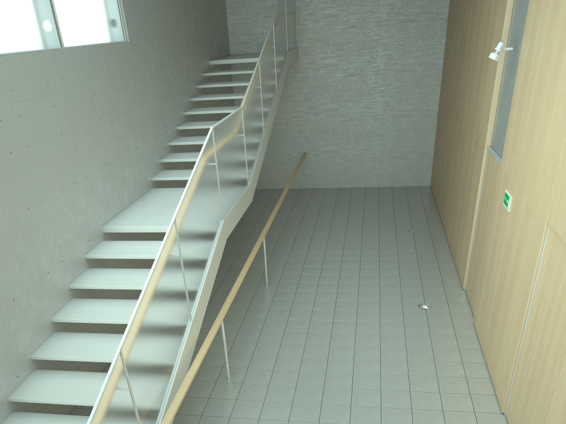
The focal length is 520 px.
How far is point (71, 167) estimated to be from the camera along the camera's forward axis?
241 inches

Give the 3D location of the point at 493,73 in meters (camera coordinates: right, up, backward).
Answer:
(2.61, 1.63, -7.38)

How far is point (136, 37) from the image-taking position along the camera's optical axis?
8184mm

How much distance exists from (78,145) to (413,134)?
349 inches

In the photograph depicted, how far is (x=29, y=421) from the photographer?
4410 mm

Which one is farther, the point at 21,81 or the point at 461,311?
the point at 461,311

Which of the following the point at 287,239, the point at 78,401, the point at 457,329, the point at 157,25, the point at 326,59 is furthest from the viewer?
the point at 326,59

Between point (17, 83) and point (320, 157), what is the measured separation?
29.8 feet

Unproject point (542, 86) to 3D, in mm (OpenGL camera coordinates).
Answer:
(2275, 1036, -5178)

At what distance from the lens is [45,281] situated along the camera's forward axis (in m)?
5.37

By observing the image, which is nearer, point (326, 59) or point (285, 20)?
point (285, 20)

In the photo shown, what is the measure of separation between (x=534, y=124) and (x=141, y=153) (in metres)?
5.12

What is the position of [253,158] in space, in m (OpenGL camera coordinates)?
(-0.44, 0.74, -8.25)

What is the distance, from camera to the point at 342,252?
9749 mm

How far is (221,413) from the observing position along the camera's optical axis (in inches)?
212

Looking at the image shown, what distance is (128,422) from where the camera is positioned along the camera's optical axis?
3.60 metres

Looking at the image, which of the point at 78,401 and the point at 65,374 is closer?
the point at 78,401

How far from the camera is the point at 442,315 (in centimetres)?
728

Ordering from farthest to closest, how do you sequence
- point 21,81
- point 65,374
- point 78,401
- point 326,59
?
point 326,59 > point 21,81 > point 65,374 > point 78,401

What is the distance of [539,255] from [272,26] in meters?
6.71

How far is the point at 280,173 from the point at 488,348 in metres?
8.74

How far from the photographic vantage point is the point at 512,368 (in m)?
5.01

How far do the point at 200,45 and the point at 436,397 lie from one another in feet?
27.0
